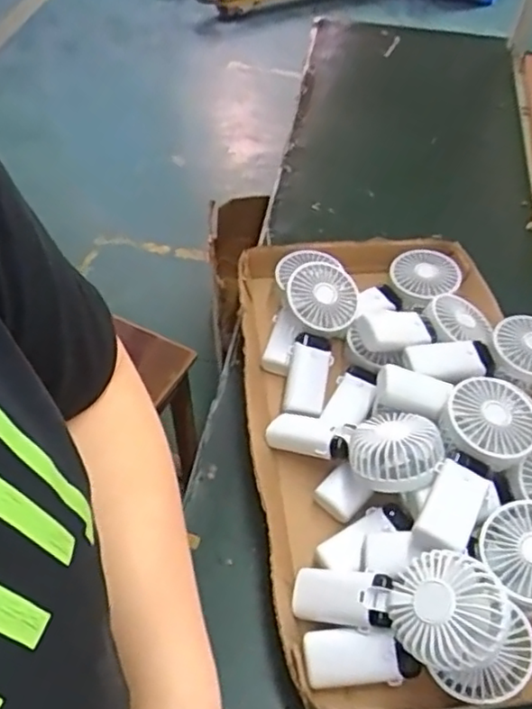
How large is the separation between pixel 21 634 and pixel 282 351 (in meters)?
0.565

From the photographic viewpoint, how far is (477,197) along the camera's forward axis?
104.2 cm

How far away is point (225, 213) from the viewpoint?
5.111 ft

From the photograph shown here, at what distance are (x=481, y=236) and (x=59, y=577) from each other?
98.3 cm

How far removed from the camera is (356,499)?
0.624 meters

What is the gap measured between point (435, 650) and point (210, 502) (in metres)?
0.269

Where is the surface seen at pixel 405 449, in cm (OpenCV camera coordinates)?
(12.7, 8.8, 58.5)

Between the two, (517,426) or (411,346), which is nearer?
(517,426)

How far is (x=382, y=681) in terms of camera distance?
520mm

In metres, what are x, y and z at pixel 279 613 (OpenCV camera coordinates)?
(0.012, 0.221, 0.537)

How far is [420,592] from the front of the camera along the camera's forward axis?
1.598ft

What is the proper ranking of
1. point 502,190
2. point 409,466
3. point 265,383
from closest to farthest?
point 409,466, point 265,383, point 502,190

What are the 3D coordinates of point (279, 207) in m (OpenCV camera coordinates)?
(0.022, -0.227, 1.012)

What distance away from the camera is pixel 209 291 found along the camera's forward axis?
1851mm

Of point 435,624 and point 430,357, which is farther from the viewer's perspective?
point 430,357

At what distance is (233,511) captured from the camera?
0.637 meters

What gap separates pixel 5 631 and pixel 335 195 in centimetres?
93.6

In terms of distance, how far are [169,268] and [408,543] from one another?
57.41 inches

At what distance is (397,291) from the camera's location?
808mm

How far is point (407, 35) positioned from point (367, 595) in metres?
1.182

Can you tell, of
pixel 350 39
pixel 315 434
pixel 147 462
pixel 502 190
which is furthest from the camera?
pixel 350 39

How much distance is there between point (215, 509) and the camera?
647 millimetres

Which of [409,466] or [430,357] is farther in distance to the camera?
[430,357]
